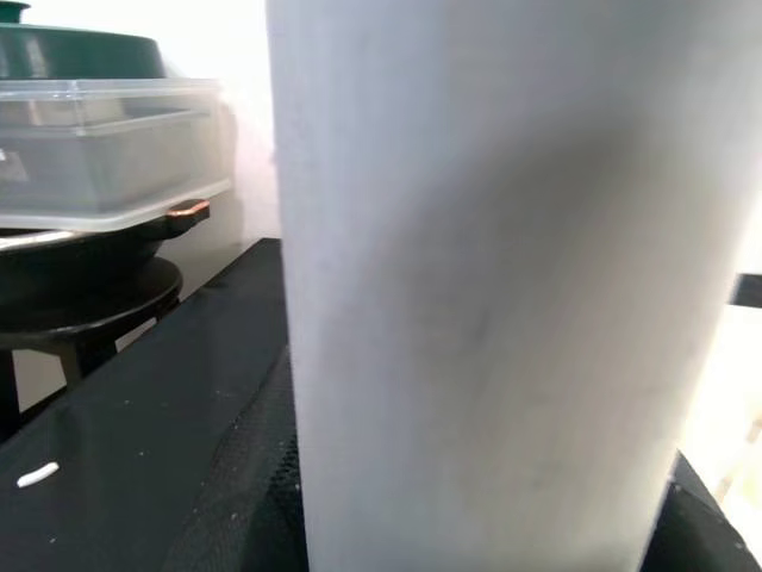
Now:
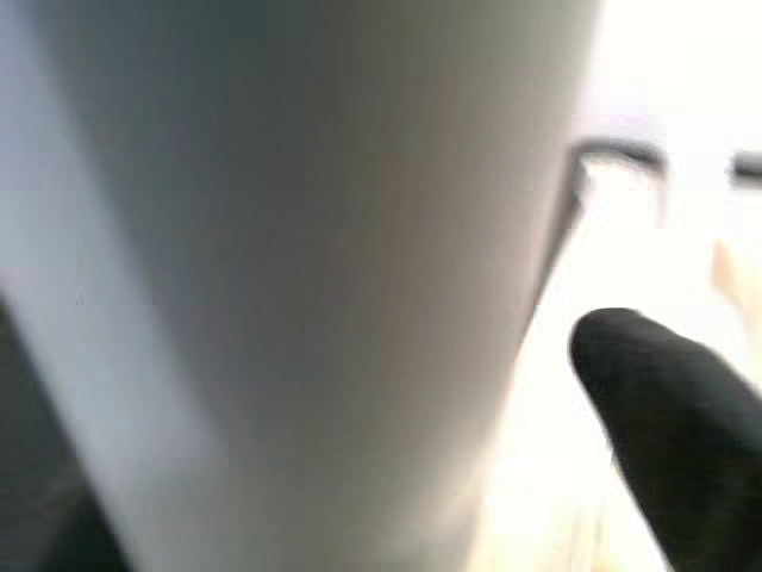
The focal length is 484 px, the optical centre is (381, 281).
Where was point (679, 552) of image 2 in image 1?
on the gripper
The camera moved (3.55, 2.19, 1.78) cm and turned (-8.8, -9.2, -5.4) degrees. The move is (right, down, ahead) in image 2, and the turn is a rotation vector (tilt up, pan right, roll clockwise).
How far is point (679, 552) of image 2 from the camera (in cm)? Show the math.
In image 1: it moves with the camera, so can't triangulate
Depth ≈ 6.7 cm
